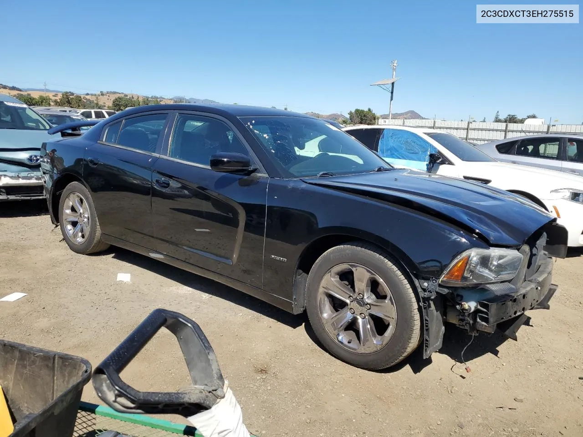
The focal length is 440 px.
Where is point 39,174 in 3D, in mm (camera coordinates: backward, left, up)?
(-6438, 3644, 636)

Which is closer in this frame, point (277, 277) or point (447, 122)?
point (277, 277)

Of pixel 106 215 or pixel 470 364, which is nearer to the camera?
pixel 470 364

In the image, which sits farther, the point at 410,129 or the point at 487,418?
the point at 410,129

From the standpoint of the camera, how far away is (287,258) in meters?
3.07

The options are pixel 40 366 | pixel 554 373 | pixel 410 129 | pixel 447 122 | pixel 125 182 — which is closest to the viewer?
pixel 40 366

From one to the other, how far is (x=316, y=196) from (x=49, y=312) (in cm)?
242

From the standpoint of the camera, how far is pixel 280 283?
3.14m

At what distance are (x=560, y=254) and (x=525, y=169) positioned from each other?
3.09 metres

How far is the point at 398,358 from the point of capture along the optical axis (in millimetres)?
2699

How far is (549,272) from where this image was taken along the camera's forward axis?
10.1ft

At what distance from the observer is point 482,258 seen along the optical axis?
8.11 feet

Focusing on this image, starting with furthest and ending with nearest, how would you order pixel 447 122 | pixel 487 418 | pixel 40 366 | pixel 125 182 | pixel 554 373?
pixel 447 122, pixel 125 182, pixel 554 373, pixel 487 418, pixel 40 366

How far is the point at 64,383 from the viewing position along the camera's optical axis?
63.1 inches

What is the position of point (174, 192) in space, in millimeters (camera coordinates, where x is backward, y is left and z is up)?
(-3682, 971, 213)

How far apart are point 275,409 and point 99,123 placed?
3738 mm

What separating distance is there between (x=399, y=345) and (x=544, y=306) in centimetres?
118

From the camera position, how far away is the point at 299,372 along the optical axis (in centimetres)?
288

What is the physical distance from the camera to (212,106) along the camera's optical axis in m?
3.92

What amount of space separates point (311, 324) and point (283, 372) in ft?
1.24

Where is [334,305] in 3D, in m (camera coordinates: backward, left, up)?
(-3.00, -0.29, -0.59)

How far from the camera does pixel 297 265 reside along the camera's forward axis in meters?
3.04

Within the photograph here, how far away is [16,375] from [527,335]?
3442 millimetres
